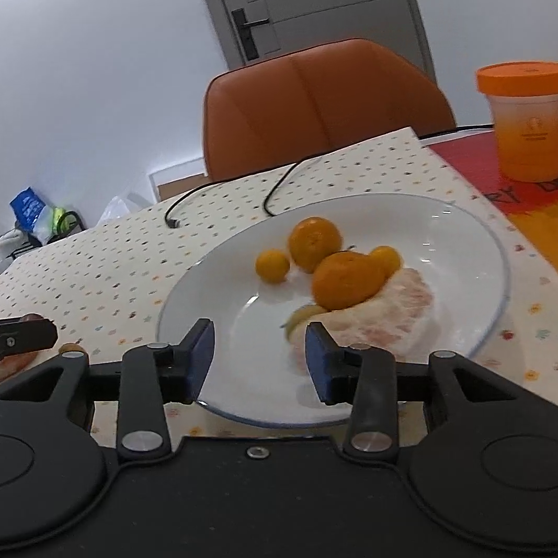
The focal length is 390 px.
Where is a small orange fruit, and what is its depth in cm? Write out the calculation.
Position in the image: (346, 278)
Edges: (311, 291), (382, 265)
Size in the image = sqrt((382 - 311)^2 + (291 - 265)^2) = 76 px
Real size: about 4.4 cm
Distance from the camera = focal length * real size / size in the image = 390 * 4.4 / 76 = 22.6 cm
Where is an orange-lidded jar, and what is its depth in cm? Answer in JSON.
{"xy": [527, 91], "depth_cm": 26.2}
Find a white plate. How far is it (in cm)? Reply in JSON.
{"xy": [253, 384], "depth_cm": 20.3}
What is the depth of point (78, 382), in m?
0.075
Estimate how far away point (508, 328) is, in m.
0.180
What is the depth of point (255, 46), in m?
1.538
